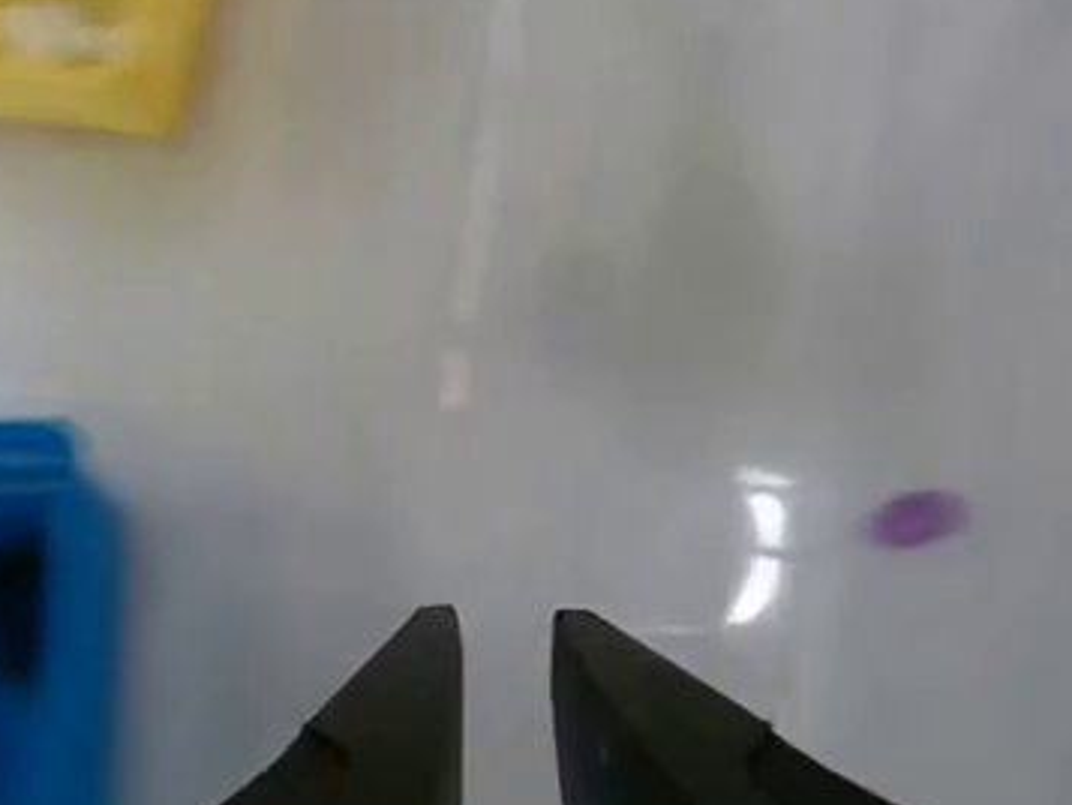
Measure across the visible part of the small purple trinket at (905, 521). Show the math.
True size ~ 2.6 cm
Endpoints: (870, 530), (964, 507)
Size in the image = sqrt((964 - 870)**2 + (530 - 507)**2) = 97 px
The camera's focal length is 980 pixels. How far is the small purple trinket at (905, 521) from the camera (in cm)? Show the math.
Depth = focal length * true size / size in the image = 980 * 2.6 / 97 = 26.3 cm
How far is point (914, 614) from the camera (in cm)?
26.7
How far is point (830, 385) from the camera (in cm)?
28.0
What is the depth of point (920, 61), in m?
0.291
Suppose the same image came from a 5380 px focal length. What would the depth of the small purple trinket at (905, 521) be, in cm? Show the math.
Depth = focal length * true size / size in the image = 5380 * 2.6 / 97 = 144.2 cm
